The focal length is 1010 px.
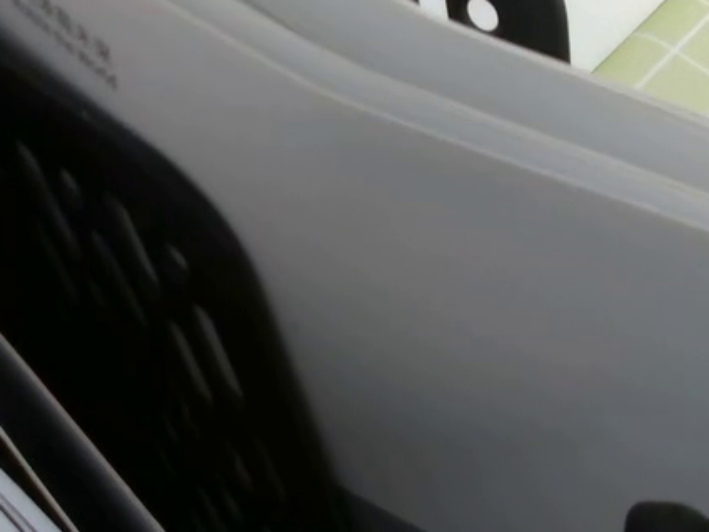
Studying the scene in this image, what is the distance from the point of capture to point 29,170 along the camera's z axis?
21.0 cm

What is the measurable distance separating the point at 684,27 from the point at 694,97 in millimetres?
71

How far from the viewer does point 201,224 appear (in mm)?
178

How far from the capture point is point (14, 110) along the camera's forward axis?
0.199 meters

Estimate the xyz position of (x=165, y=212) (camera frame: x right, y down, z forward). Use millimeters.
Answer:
(-34, -10, 182)

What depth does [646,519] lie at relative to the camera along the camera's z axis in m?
0.110

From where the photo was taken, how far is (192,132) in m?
0.173

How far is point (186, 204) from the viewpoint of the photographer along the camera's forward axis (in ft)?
0.584

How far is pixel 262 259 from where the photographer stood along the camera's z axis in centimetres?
18.1

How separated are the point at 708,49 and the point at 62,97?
566mm

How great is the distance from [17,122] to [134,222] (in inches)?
1.33

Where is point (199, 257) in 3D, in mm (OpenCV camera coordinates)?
(-28, -2, 183)

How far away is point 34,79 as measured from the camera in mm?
190

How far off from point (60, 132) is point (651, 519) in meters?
0.131

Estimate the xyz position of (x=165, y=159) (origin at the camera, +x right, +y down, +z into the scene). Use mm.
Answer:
(-34, -19, 182)

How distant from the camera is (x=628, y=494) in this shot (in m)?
0.166
